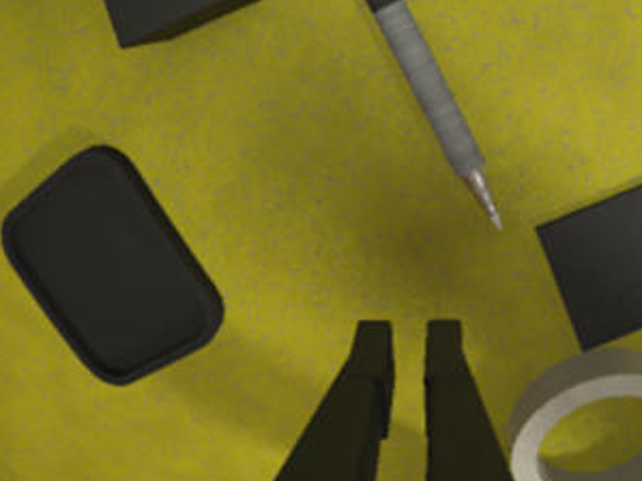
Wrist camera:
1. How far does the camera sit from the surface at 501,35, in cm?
Maybe 22.1 cm.
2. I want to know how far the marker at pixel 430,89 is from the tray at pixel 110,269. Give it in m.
About 0.186 m apart.
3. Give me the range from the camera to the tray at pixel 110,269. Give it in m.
The depth is 0.298 m.
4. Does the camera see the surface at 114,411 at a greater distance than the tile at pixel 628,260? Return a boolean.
true
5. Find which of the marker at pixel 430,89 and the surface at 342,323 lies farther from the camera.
The surface at 342,323 is further.
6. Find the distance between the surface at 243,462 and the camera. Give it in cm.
The surface at 243,462 sits about 33.7 cm away.
